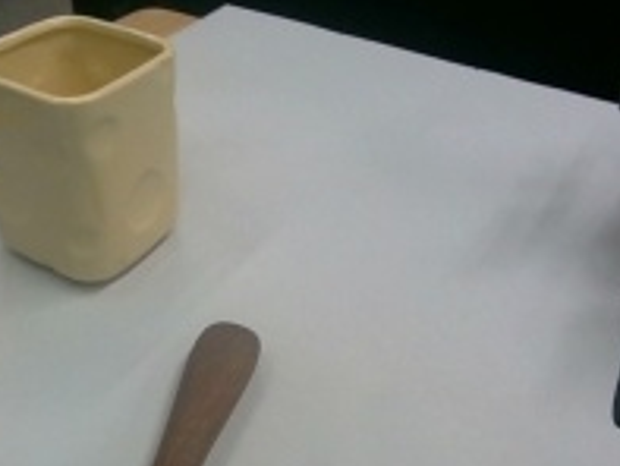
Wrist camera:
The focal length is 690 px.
Prompt: does point x=335, y=127 exceed 300 millimeters in distance from the camera
Response: Yes.

Prompt: How much further from the lens than point x=114, y=458 is point x=143, y=250? Use mm.
Response: 90 millimeters.

Prompt: camera to point x=297, y=385 distance pls
Use mm.
Response: 312 millimeters.

Prompt: Please tell me the depth of point x=146, y=73 as seen from the camera. Use mm.
Response: 308 millimeters.

Prompt: closer one? point x=42, y=80 / point x=322, y=83
Response: Point x=42, y=80.

